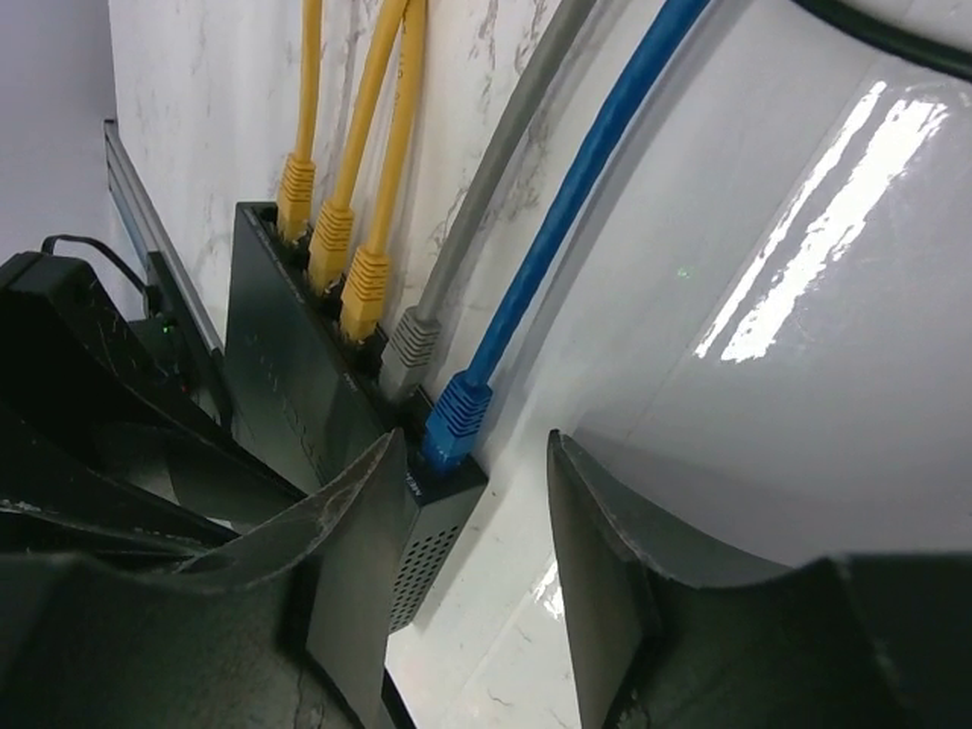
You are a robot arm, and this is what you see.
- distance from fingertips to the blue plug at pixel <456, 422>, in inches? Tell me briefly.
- About 0.6 in.
